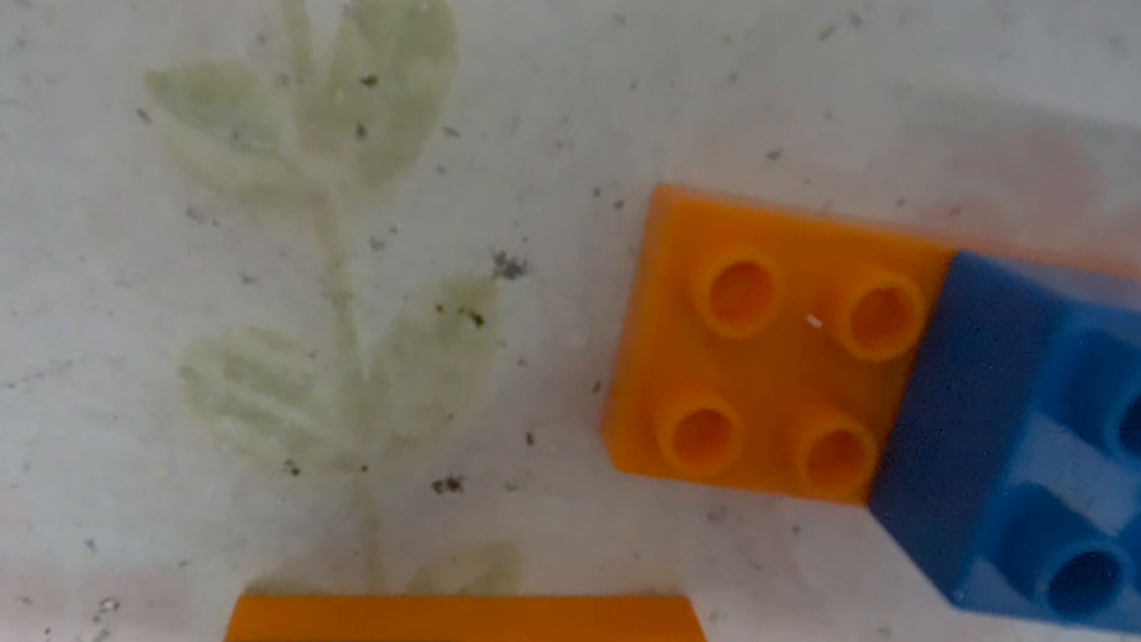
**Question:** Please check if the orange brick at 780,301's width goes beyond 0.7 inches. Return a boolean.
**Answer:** True

